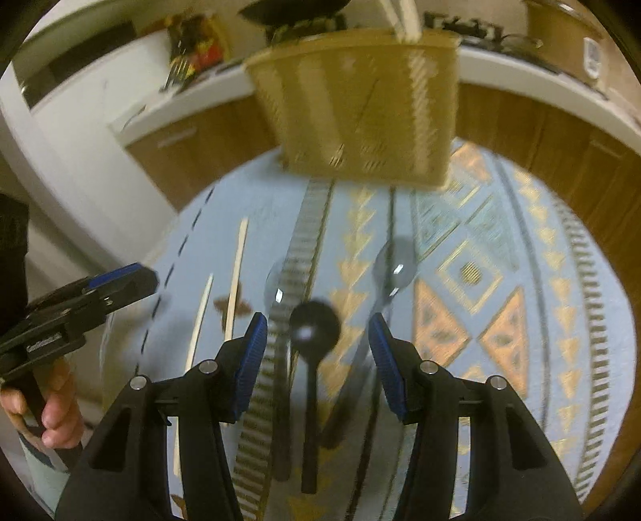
When you look at this photo, can you tell me which of the two, the spot at [379, 201] or the tan slotted utensil basket near [360, 108], is positioned farther away from the camera that took it? spot at [379, 201]
Using depth, how far is the blue patterned cloth near [521, 240] from the spot at [365, 111]? Report lengths in cm. Leave out the unit. 17.4
Find a black spoon and give the pixel. [315, 328]
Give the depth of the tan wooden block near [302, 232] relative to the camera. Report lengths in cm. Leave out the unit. can't see any tan wooden block
Looking at this photo, what's the depth of the spot at [420, 346]? Report lengths in cm. Leave out the unit. 14.9
